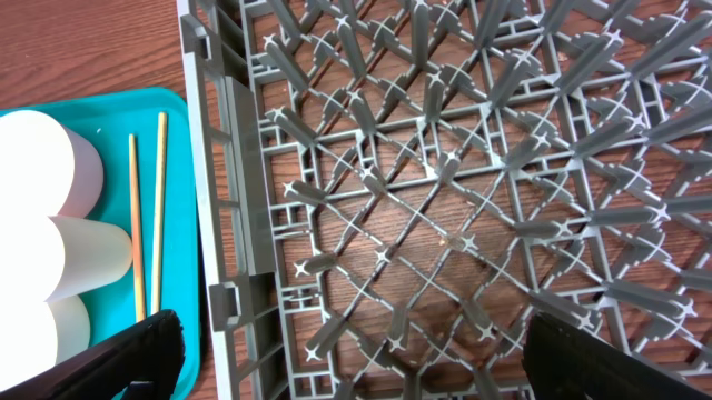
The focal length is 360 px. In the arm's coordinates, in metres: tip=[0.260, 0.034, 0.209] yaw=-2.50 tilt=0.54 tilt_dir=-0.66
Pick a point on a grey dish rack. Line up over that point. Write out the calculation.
Grey dish rack: pixel (557, 66)
Going straight down, the gripper lands at: (392, 262)
Offset right in the image ≈ 0.132 m
Offset up in the image ≈ 0.158 m
Image right, in the arm's axes = (cos(yaw), sin(yaw)) = (cos(-2.50), sin(-2.50)) = (-0.801, -0.598)
Image up, in the arm's axes = (-sin(yaw), cos(yaw)) = (0.598, -0.801)
Move = offset right · image right + offset up · image up = 0.132 · (-0.801, -0.598) + 0.158 · (0.598, -0.801) = (-0.011, -0.205) m
Goal = tip + move = (0.260, 0.034) + (-0.011, -0.205) = (0.249, -0.171) m
Length of the move = √((-0.011)² + (-0.205)²) = 0.205 m
Lined up before moving (within 0.02 m)? 0.205 ≥ 0.02, so no
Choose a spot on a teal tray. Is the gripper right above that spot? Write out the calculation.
Teal tray: pixel (105, 117)
Going straight down, the gripper lands at: (392, 262)
Offset right in the image ≈ -0.301 m
Offset up in the image ≈ 0.143 m
Image right, in the arm's axes = (cos(yaw), sin(yaw)) = (cos(-2.50), sin(-2.50)) = (-0.801, -0.598)
Image up, in the arm's axes = (-sin(yaw), cos(yaw)) = (0.598, -0.801)
Move = offset right · image right + offset up · image up = -0.301 · (-0.801, -0.598) + 0.143 · (0.598, -0.801) = (0.327, 0.065) m
Goal = tip + move = (0.260, 0.034) + (0.327, 0.065) = (0.587, 0.099) m
Length of the move = √(0.327² + 0.065²) = 0.333 m
Lined up (within 0.02 m)? 0.333 ≥ 0.02, so no
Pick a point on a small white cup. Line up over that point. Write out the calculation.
Small white cup: pixel (50, 161)
Going straight down, the gripper lands at: (392, 262)
Offset right in the image ≈ -0.307 m
Offset up in the image ≈ 0.086 m
Image right, in the arm's axes = (cos(yaw), sin(yaw)) = (cos(-2.50), sin(-2.50)) = (-0.801, -0.598)
Image up, in the arm's axes = (-sin(yaw), cos(yaw)) = (0.598, -0.801)
Move = offset right · image right + offset up · image up = -0.307 · (-0.801, -0.598) + 0.086 · (0.598, -0.801) = (0.297, 0.115) m
Goal = tip + move = (0.260, 0.034) + (0.297, 0.115) = (0.557, 0.149) m
Length of the move = √(0.297² + 0.115²) = 0.318 m
Lined up before moving (within 0.02 m)? 0.318 ≥ 0.02, so no
